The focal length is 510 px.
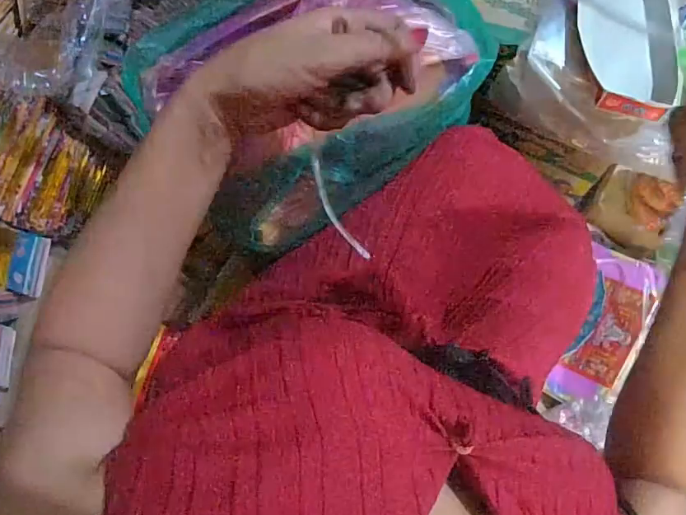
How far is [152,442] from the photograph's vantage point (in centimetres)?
19.4

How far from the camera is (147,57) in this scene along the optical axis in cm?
45.7

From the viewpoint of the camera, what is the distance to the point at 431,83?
1.304 feet

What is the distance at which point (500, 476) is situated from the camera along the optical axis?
0.652 ft

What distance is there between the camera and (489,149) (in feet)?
1.70

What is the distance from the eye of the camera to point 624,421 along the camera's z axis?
12.75 inches

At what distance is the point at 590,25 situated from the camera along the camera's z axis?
1.680 feet

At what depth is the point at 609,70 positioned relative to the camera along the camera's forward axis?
48.6 cm

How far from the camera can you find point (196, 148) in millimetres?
281
